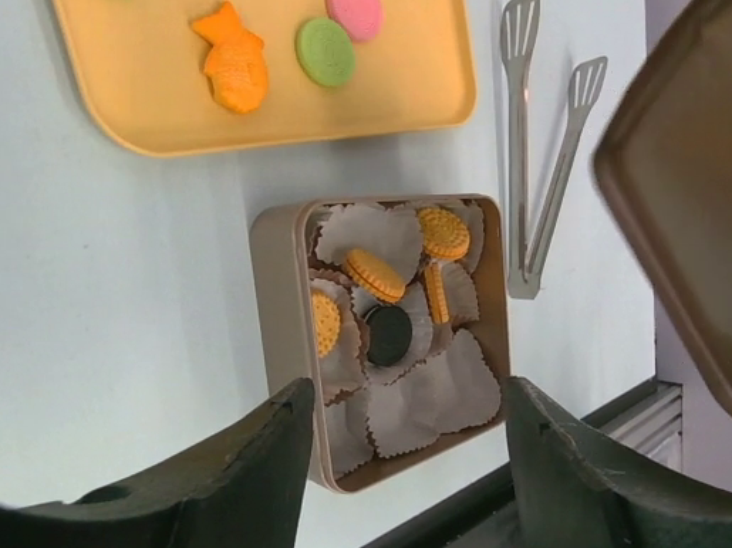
### In the camera image, which way should you not move to go from the pink cookie at (354,4) toward the lid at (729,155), right or left?
Left

### To push the lid closer to the pink cookie at (354,4), which way in the camera image should the gripper shove it, right or left?
Left

### Sideways bump of the orange fish cookie at (233,66) with the gripper: leading edge is left or right, camera view?
Left

### Would a gripper nudging the yellow tray at (135,51) straight to the image's closest side edge push it left or right?
Left

### Moving the lid and the pink cookie at (354,4) only sideways so that one eclipses the other as seen from the camera, which gets eclipsed, the lid or the pink cookie at (354,4)?
The pink cookie

### If someone wrongly assumed the pink cookie at (354,4) and the lid were equally far from the camera, would they underestimate or overestimate how big the lid is compared with the pink cookie at (354,4)?
Overestimate

